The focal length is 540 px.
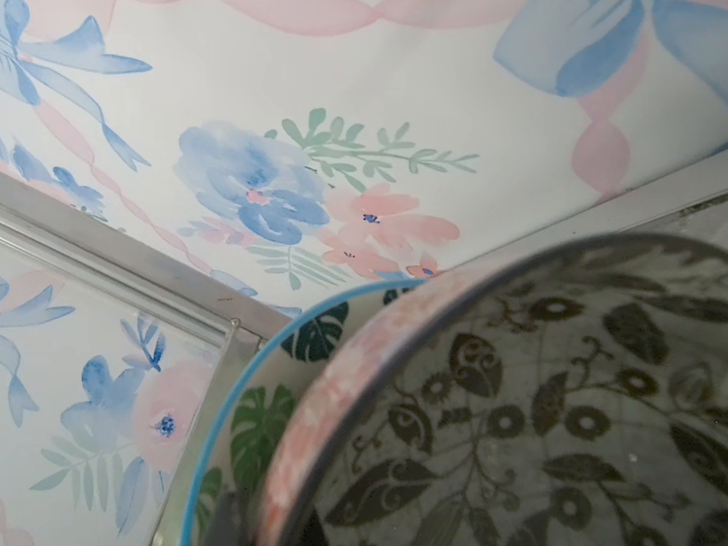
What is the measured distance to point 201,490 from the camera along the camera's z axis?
119 millimetres

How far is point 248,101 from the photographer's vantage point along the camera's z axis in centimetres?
33.8

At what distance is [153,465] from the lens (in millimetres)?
727

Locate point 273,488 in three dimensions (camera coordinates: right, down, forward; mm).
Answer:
(-14, 30, 83)

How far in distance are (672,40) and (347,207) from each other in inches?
9.09

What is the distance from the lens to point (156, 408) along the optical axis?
74.5 centimetres

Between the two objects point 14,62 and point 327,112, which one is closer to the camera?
point 327,112

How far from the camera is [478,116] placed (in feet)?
0.975

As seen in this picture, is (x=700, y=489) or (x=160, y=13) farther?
(x=160, y=13)

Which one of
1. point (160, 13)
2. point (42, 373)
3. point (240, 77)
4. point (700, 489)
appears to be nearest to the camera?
point (700, 489)

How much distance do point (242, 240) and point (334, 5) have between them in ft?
0.997

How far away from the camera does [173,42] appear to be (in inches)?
12.14

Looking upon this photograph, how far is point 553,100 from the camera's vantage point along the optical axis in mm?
274

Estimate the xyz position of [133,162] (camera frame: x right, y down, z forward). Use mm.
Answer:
(-211, -93, 454)

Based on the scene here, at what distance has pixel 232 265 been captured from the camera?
59.1 centimetres

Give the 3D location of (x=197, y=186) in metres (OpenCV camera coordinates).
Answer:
(-0.151, -0.072, 0.459)

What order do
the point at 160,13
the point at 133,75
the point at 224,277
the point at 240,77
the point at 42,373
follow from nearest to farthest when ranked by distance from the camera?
the point at 160,13 → the point at 240,77 → the point at 133,75 → the point at 224,277 → the point at 42,373

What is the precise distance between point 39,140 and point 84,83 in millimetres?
144

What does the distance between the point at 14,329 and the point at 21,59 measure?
0.433 meters

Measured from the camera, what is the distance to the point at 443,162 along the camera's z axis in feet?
1.106

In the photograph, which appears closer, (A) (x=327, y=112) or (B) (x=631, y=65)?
(B) (x=631, y=65)

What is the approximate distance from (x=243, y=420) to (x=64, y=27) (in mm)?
321

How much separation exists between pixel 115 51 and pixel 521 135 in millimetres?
261
